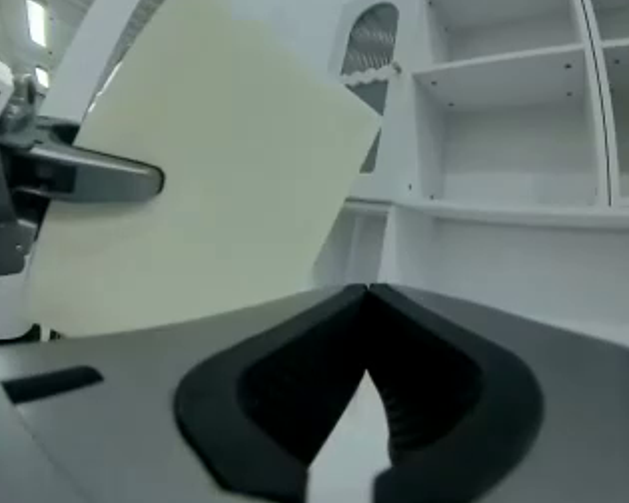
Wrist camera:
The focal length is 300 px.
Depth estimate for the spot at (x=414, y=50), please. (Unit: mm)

Approximately 580 mm.

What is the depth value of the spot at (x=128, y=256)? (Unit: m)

Approximately 0.225 m.

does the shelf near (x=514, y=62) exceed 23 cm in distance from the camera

Yes.

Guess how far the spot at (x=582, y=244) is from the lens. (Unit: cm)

Approximately 53.1 cm.

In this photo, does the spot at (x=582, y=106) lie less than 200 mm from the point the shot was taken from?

No.

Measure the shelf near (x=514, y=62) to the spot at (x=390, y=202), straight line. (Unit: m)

Approximately 0.398 m.

